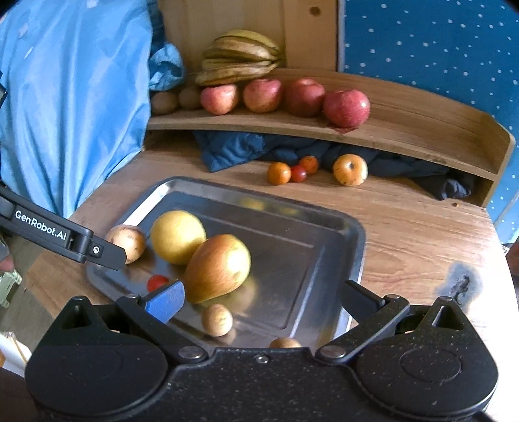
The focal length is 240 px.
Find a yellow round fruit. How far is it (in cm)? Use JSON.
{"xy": [177, 236], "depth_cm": 22.7}
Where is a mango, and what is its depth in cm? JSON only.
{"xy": [218, 268], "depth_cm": 19.9}
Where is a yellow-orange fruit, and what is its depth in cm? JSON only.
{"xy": [350, 169], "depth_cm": 31.0}
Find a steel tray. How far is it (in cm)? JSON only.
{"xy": [343, 246], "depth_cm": 25.9}
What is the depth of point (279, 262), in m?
0.252
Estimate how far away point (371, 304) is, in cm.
9.2
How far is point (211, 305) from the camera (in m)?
0.202
